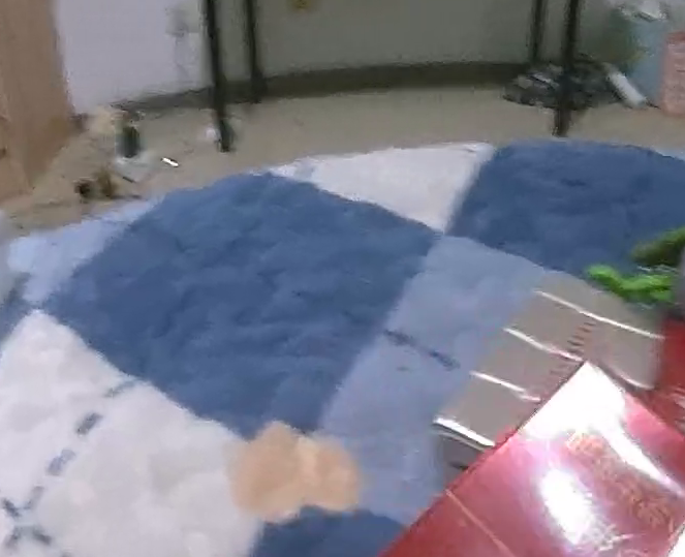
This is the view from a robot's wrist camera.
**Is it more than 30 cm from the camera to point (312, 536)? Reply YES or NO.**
NO

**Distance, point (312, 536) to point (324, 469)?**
around 2 cm

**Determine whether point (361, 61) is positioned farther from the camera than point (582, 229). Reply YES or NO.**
YES

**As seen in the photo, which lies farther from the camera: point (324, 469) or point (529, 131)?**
point (529, 131)

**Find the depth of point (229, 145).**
around 160 cm

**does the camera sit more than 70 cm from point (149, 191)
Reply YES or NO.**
YES

